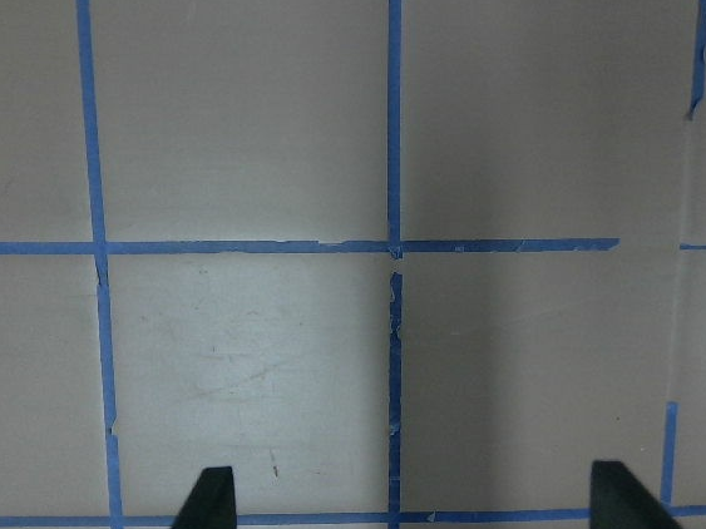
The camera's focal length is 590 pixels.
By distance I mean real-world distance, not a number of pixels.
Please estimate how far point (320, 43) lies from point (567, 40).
192 mm.
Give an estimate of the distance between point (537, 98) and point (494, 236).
114 mm.
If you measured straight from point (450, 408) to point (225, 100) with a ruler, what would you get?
314 mm.
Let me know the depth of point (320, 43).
453 mm.
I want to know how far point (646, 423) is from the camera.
503 mm.
